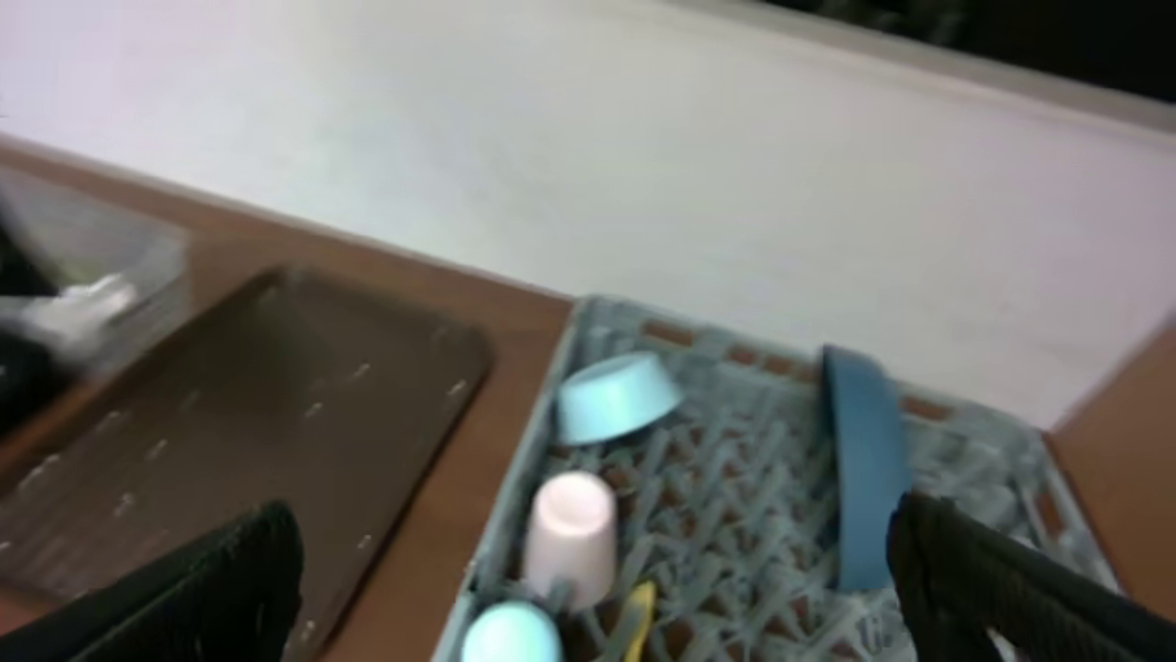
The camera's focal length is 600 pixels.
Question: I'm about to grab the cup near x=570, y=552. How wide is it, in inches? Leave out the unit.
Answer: 2.6

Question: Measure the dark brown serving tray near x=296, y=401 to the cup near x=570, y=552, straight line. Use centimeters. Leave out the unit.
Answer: 32.6

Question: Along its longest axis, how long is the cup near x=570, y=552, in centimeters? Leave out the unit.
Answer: 10.4

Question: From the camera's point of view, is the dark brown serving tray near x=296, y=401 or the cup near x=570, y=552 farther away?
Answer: dark brown serving tray

